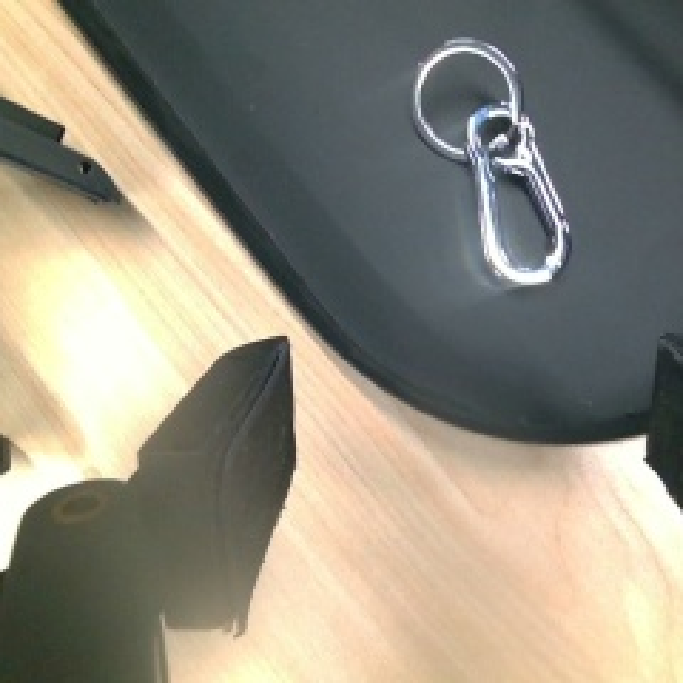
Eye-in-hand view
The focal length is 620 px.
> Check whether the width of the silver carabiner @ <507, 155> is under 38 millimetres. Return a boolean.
True
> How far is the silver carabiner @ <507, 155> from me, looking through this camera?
0.168 metres.
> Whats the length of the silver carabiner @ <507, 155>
0.050 metres.
